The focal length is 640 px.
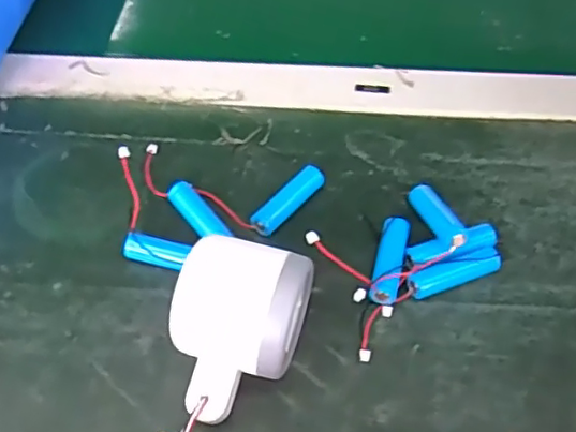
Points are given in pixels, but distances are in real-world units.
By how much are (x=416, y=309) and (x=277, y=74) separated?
0.190 meters

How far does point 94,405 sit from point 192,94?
0.211m

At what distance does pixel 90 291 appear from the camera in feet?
1.105

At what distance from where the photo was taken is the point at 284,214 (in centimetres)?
36.3

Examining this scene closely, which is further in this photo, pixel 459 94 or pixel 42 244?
pixel 459 94

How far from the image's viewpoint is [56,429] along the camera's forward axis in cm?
29.3

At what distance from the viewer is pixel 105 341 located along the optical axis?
320mm

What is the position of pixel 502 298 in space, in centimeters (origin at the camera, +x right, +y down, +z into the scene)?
(11.5, 4.4, 34.4)

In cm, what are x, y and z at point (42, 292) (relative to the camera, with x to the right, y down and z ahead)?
(-13.0, 4.0, 33.4)

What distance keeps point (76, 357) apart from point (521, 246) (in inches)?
9.81

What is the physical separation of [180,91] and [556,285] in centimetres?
25.8

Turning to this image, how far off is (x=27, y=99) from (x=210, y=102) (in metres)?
0.119

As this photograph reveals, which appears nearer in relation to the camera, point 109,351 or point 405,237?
point 109,351

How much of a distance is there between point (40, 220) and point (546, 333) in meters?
0.283

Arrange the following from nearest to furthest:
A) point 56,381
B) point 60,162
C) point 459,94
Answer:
1. point 56,381
2. point 60,162
3. point 459,94

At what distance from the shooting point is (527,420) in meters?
0.305

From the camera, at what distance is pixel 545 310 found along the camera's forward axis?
0.341m

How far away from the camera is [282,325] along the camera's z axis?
0.894 feet

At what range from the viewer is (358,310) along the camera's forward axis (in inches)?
13.15

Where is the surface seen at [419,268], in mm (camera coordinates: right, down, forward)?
(70, 28, 338)

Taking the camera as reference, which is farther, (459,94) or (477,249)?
(459,94)

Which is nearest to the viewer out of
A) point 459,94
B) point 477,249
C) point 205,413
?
point 205,413

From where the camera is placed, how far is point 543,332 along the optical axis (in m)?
0.333
